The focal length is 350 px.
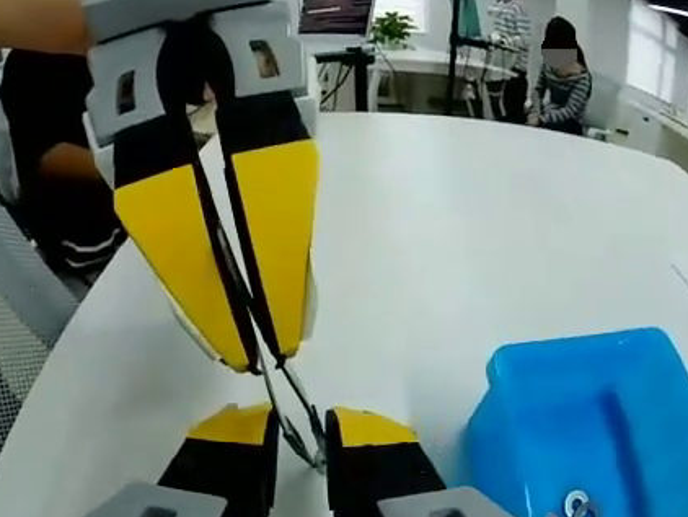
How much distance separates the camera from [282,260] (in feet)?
0.231

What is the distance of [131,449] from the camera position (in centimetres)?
12.6

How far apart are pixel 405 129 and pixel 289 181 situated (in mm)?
493

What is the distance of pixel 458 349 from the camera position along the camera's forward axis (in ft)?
0.615

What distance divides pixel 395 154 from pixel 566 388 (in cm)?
35.0

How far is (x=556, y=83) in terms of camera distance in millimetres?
1535

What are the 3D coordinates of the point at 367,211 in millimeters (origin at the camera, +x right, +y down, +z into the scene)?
(21, -42, 307)

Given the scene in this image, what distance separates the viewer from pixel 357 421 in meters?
0.097

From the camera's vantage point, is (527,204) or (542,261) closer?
(542,261)

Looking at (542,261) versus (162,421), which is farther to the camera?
(542,261)

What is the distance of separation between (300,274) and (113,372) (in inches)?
6.48

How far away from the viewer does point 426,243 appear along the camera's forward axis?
270 mm

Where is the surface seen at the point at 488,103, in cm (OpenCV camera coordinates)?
(93.7, -96.3, 189.3)

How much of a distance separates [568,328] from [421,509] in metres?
0.200

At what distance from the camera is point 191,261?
6.6 cm

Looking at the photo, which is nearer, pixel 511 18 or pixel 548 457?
pixel 548 457

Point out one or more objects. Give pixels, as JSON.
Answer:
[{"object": "tweezers", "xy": [291, 408]}]

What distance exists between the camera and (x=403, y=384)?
170 millimetres
